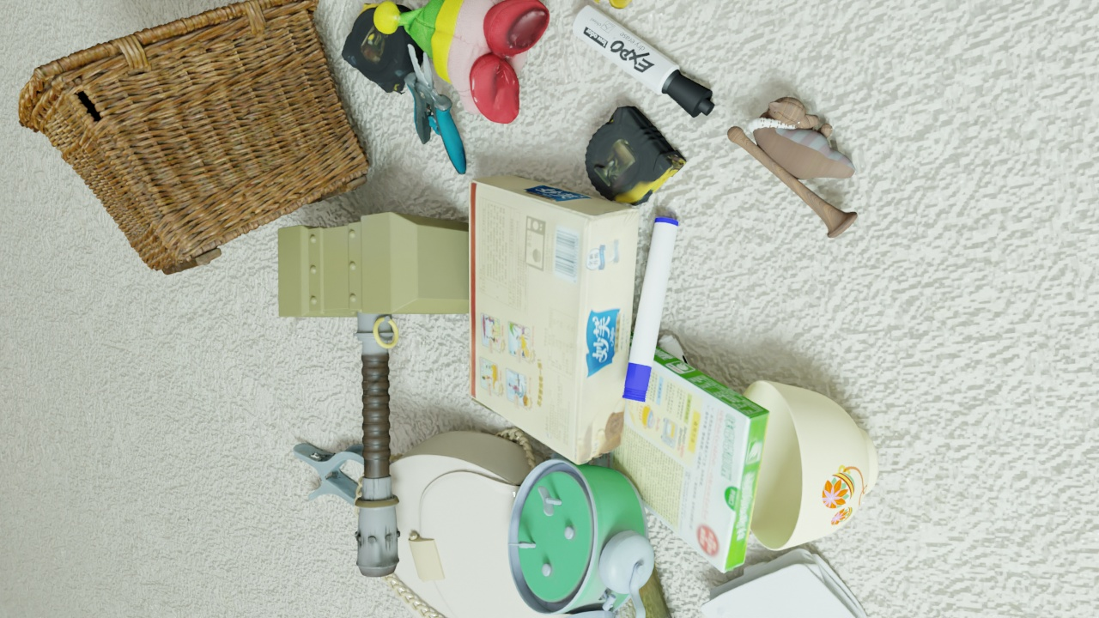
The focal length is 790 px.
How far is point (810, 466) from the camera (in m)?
0.526
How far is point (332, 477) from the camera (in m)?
0.924
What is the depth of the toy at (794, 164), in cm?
52.7
